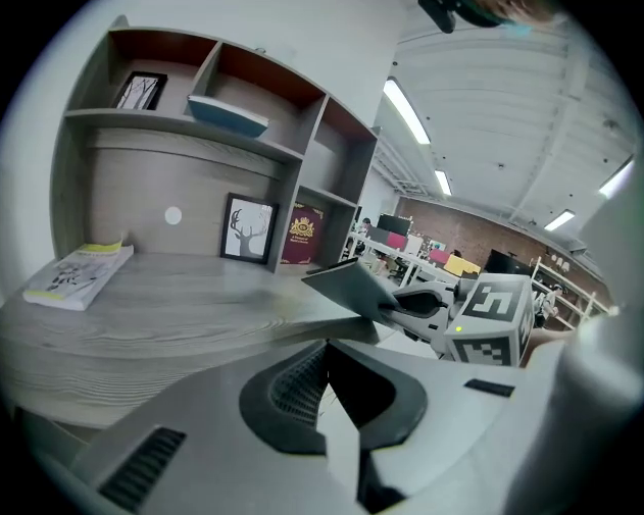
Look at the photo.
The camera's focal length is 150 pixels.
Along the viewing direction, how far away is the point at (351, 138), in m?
0.523 metres or so.

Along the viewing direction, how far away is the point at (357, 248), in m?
3.506 metres or so.

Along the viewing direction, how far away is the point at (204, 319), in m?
0.211 metres or so.

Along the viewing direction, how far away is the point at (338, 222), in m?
0.610 metres or so.

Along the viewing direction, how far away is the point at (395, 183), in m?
4.086 metres or so.

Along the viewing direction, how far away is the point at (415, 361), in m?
0.062 metres or so.

